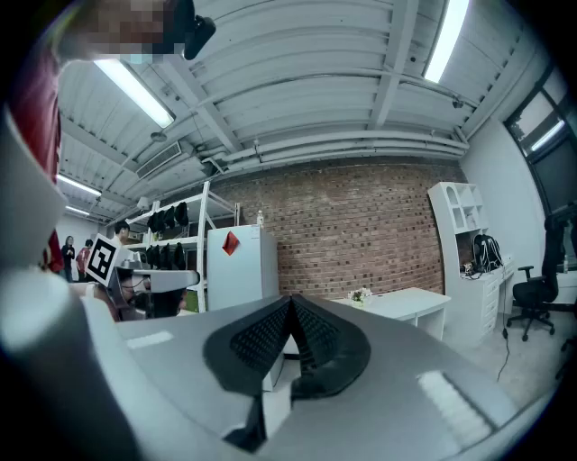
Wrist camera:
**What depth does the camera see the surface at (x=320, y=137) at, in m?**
1.323 m

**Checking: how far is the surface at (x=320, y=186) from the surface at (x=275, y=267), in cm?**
112.0 cm

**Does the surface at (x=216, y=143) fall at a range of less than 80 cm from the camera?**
No

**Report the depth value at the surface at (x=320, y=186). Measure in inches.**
65.6 in

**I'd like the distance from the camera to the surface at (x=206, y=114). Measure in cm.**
109.5 cm

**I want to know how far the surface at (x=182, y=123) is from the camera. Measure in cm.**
122.0 cm

